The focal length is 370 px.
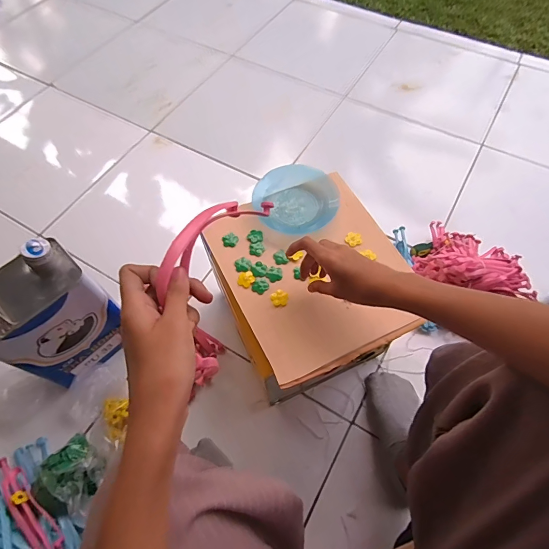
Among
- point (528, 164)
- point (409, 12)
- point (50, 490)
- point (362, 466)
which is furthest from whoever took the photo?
point (409, 12)

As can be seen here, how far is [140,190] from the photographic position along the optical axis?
3.086ft

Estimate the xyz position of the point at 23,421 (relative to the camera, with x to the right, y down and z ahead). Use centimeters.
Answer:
(-44.6, 26.2, 65.7)

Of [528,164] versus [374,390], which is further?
[528,164]

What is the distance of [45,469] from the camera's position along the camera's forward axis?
563 millimetres

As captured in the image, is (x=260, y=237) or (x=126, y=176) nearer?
(x=260, y=237)

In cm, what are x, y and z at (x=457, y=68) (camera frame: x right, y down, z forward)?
(53.6, -60.1, 108.1)

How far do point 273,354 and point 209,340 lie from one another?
273 mm

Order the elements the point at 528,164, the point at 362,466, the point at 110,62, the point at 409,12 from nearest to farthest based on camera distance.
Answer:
the point at 362,466
the point at 528,164
the point at 110,62
the point at 409,12

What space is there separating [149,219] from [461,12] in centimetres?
167.8

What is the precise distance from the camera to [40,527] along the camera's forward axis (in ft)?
1.794

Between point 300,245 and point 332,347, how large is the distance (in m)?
0.136

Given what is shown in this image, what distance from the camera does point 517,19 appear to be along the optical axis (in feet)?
5.102

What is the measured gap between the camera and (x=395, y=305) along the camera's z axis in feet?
1.235

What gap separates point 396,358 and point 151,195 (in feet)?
2.300

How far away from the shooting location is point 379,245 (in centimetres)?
53.2

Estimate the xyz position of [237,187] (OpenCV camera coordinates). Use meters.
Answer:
(-0.101, -0.235, 0.997)

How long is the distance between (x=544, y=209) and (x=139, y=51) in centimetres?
125.7

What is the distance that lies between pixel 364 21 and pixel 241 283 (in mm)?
1158

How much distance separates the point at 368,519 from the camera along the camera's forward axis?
0.584 metres

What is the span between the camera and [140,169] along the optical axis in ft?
3.090

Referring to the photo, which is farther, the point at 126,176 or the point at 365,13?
the point at 365,13

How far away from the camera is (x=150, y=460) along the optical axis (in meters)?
0.212
